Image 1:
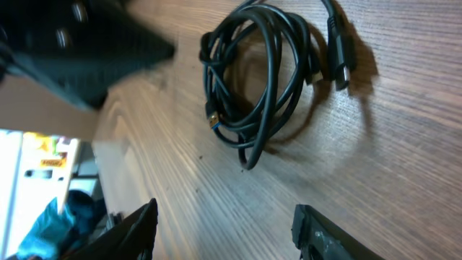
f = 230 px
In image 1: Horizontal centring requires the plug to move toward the left.
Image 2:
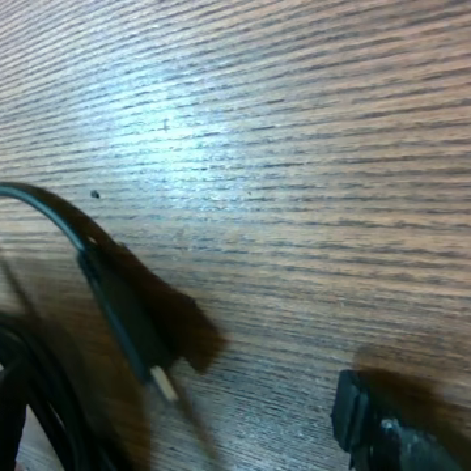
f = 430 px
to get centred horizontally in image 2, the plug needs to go right.
